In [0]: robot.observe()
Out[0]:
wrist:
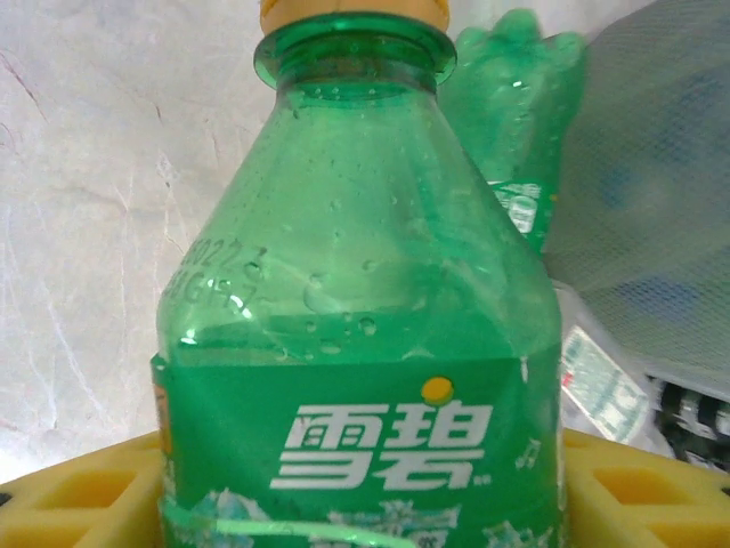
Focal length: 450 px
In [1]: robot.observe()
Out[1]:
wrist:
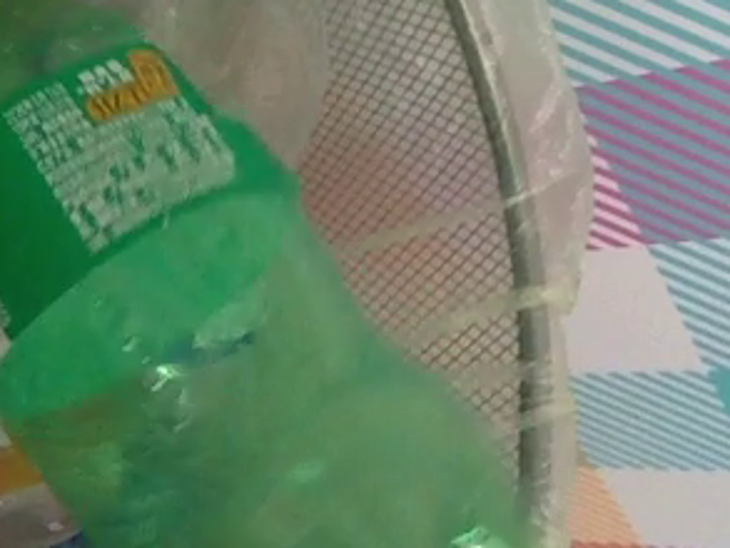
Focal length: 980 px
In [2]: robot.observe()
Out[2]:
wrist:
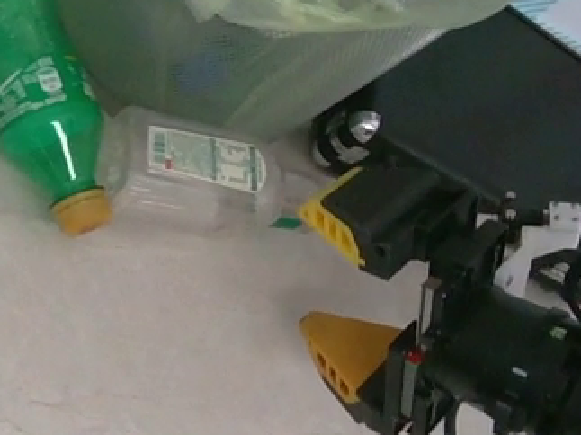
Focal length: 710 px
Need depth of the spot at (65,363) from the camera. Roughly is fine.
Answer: 15 inches
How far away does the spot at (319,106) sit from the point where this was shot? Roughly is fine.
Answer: 17 inches
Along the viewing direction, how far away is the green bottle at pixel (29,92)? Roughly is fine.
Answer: 14 inches
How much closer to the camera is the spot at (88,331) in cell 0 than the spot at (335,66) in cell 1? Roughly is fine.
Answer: 3 inches
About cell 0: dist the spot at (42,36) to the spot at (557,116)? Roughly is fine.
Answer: 8 inches
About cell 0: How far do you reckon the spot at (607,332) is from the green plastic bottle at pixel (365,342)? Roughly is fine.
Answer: 8 inches
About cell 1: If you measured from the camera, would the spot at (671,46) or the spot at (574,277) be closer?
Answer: The spot at (574,277)
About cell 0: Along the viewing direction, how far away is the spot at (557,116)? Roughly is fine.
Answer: 7 inches
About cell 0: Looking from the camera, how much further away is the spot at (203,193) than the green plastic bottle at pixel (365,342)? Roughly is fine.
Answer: 5 inches
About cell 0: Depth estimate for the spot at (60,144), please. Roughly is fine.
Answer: 6 inches
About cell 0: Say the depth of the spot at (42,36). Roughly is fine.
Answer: 6 inches
